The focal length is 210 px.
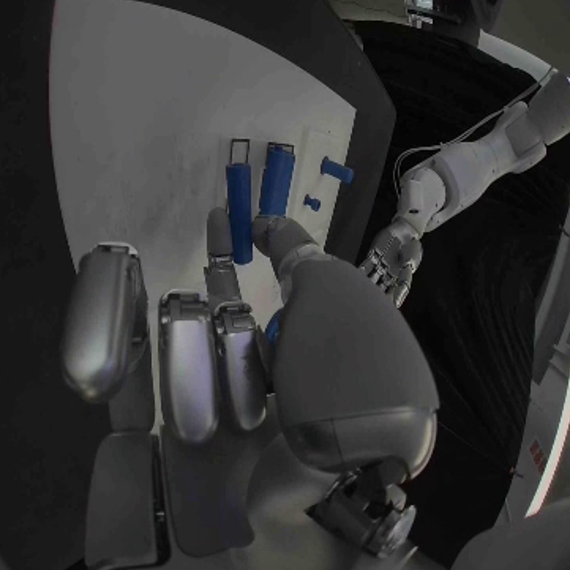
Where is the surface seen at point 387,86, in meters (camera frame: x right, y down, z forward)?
(0.675, -0.996, 1.038)

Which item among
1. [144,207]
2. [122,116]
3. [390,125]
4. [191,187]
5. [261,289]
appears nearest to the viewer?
[122,116]

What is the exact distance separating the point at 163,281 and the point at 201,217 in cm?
5.2

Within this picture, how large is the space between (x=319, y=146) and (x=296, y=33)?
118 mm

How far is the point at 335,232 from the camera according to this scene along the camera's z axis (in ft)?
1.471

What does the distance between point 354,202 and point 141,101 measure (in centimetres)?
48.2

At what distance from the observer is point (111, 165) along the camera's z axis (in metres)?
0.088

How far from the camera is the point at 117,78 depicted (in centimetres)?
7.0

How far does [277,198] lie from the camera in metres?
0.186

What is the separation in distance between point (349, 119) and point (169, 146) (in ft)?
1.007

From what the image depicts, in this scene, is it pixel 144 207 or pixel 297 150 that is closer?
pixel 144 207

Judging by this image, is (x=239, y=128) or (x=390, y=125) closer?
(x=239, y=128)

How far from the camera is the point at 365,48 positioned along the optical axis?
1.024 metres

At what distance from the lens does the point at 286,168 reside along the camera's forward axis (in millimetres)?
175

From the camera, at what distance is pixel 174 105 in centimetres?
10.4

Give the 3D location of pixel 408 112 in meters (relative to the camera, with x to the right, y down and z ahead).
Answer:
(0.807, -0.864, 1.065)

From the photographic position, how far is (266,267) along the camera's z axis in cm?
27.0

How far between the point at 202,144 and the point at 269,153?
58 mm

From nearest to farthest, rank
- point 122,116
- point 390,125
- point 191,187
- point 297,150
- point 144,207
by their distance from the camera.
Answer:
point 122,116 → point 144,207 → point 191,187 → point 297,150 → point 390,125

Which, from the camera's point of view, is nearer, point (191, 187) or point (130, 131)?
point (130, 131)

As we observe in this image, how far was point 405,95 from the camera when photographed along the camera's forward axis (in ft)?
3.388

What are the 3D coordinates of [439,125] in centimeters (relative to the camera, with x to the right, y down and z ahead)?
(100.7, -79.2, 101.0)

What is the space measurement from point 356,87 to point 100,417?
50.2cm
